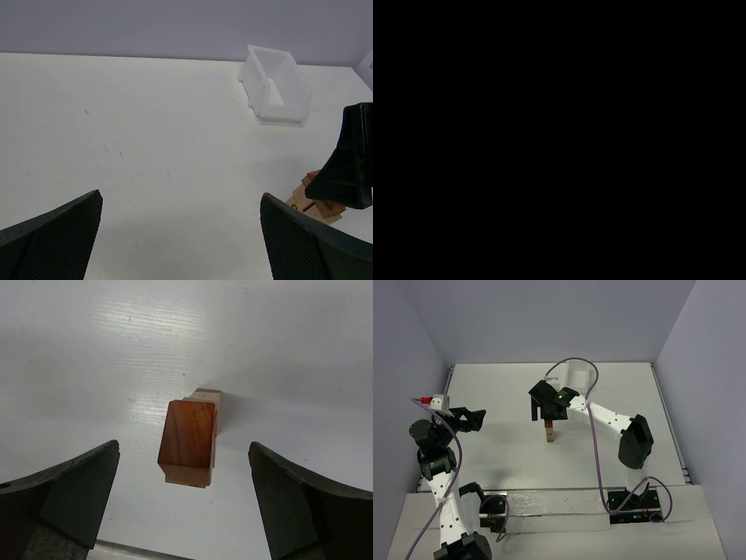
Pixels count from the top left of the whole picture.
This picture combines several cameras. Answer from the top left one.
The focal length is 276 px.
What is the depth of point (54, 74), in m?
0.53
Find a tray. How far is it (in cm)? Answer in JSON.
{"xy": [276, 83], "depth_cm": 70.7}
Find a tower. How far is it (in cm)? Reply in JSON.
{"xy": [328, 210], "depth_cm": 35.5}
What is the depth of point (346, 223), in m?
0.52
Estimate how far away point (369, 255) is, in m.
0.07
